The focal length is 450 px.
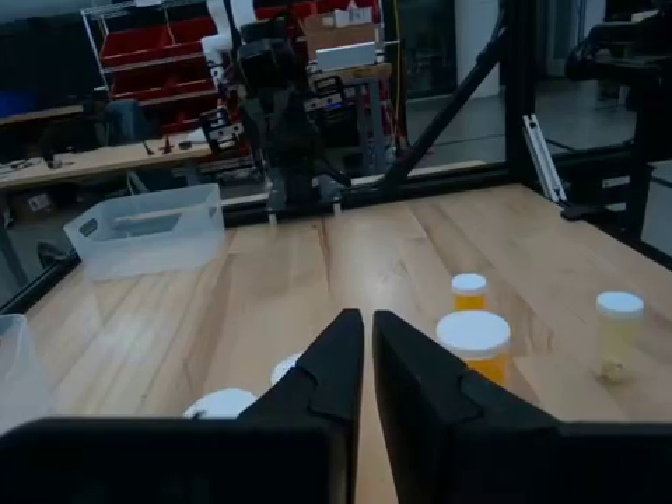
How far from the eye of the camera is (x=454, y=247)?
1.845 feet

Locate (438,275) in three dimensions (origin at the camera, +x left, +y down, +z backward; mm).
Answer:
(-114, 26, -502)

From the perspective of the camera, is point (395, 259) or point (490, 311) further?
point (395, 259)

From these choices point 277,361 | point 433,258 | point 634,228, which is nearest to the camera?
point 277,361

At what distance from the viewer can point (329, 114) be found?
613 millimetres

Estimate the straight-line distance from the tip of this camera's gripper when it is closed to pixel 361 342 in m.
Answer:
0.019

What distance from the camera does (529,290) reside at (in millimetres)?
448

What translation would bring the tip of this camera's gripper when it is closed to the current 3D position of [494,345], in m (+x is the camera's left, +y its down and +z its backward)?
(-0.088, 0.037, -0.167)

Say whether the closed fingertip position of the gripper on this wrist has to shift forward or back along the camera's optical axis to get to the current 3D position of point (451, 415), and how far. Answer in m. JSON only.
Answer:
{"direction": "back", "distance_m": 0.049}

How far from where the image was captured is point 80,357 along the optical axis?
1.455ft

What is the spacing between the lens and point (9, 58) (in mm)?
3819

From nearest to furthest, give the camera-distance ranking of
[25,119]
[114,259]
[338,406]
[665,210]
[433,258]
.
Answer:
1. [338,406]
2. [433,258]
3. [114,259]
4. [665,210]
5. [25,119]

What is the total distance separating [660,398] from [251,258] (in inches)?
18.42

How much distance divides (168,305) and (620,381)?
446mm

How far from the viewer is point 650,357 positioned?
1.108 ft

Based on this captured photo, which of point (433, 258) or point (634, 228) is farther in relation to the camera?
point (634, 228)

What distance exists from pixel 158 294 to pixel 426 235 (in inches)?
13.78

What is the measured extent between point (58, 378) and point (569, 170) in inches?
30.00

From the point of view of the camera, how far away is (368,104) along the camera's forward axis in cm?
257.5

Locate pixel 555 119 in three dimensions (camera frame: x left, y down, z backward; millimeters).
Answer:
(-1913, -1155, -3959)

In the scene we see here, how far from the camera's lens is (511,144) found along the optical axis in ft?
2.417

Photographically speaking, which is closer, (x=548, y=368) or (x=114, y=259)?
(x=548, y=368)

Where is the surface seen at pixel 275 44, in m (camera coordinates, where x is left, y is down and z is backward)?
(0.074, -0.253, -0.552)

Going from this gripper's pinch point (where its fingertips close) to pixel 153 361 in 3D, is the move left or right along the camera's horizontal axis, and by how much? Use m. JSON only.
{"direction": "left", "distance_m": 0.180}

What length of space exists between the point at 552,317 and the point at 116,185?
3.267 m

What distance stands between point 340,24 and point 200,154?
1.115m

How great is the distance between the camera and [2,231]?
2.514m
